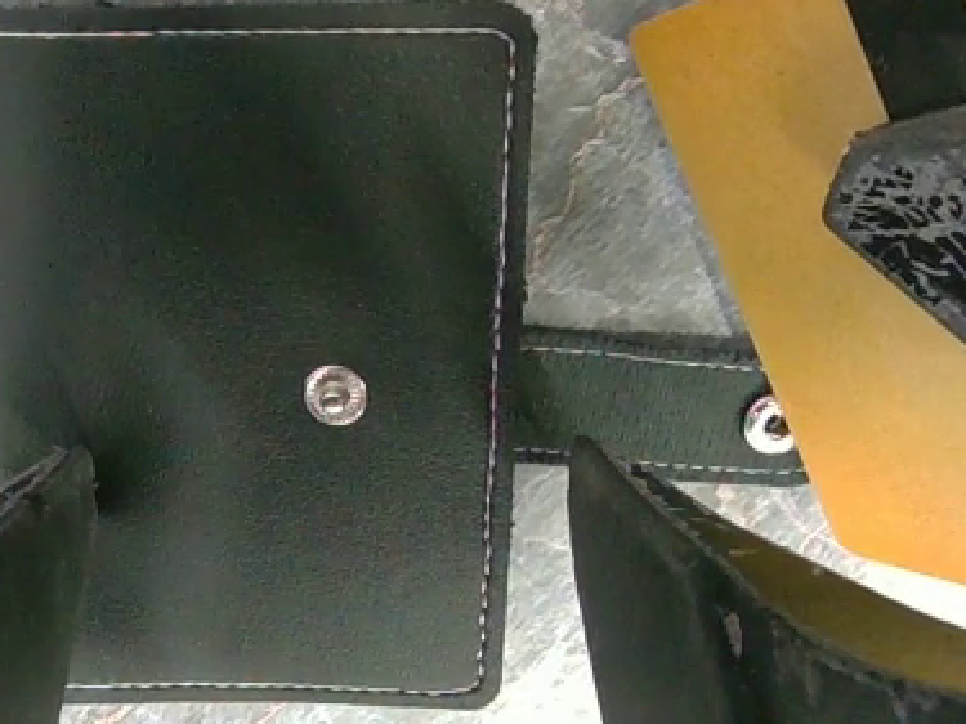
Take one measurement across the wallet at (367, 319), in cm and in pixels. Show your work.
Real span: about 10.4 cm
Endpoints: (364, 4), (371, 702)
Span in the image = sqrt((371 - 364)^2 + (702 - 4)^2) = 698 px
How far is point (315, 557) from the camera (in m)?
0.150
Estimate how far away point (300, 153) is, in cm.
13.2
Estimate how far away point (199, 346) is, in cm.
14.0
